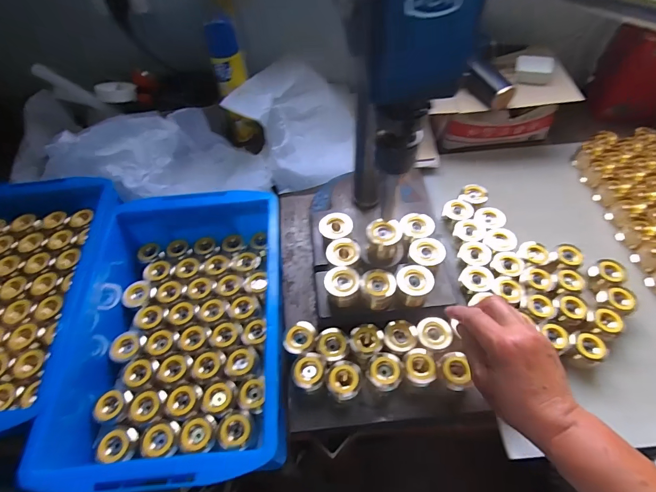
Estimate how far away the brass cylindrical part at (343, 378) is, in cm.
44.2
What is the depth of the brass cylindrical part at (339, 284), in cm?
45.7
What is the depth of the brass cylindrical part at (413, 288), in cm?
45.6
